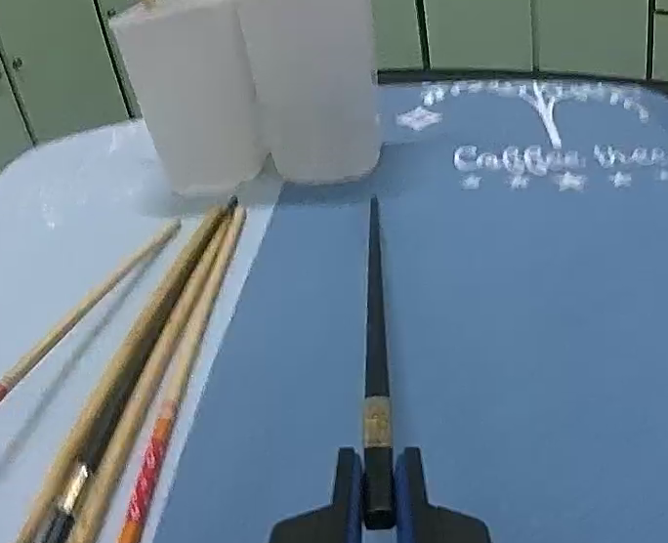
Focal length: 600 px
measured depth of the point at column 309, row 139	13.8 in.
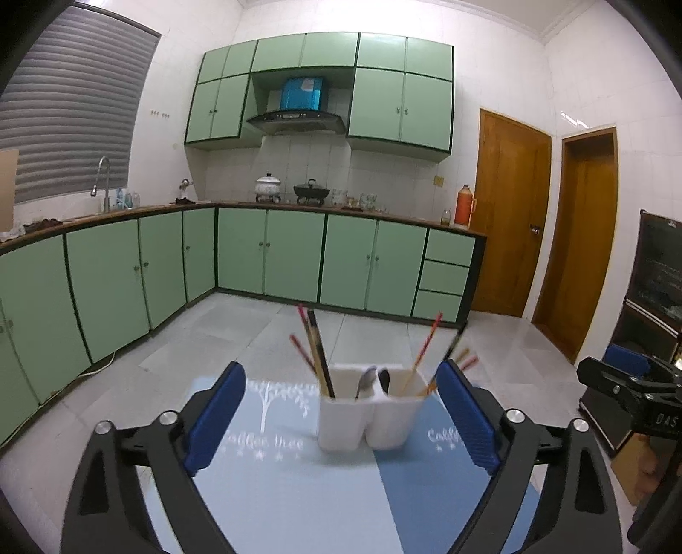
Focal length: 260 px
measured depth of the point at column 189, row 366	46.8 in.
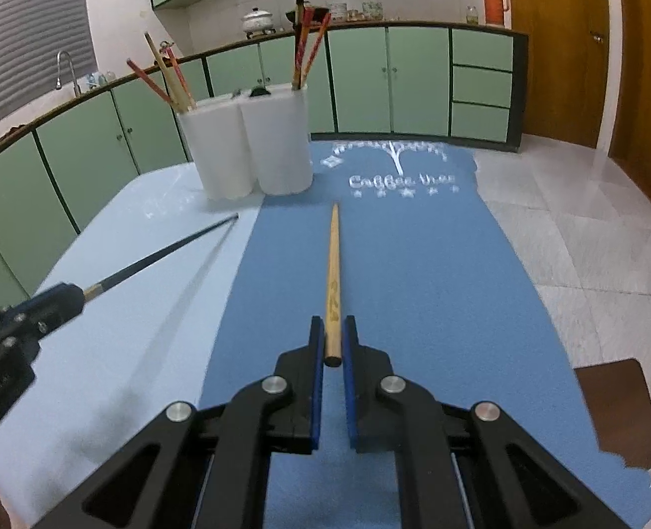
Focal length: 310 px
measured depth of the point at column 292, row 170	13.5 in.
